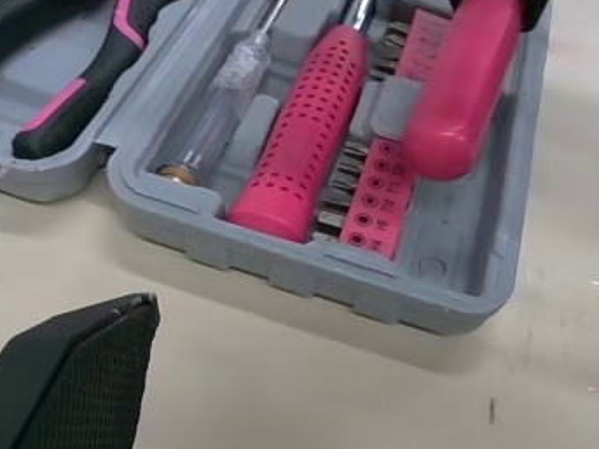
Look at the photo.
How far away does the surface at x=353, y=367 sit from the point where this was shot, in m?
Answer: ~0.189 meters
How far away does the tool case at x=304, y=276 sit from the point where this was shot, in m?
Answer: ~0.192 meters
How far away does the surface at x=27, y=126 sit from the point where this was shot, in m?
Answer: ~0.208 meters
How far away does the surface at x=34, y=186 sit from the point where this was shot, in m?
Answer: ~0.202 meters
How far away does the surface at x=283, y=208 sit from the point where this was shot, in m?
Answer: ~0.199 meters
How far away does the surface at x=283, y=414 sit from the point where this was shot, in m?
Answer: ~0.179 meters
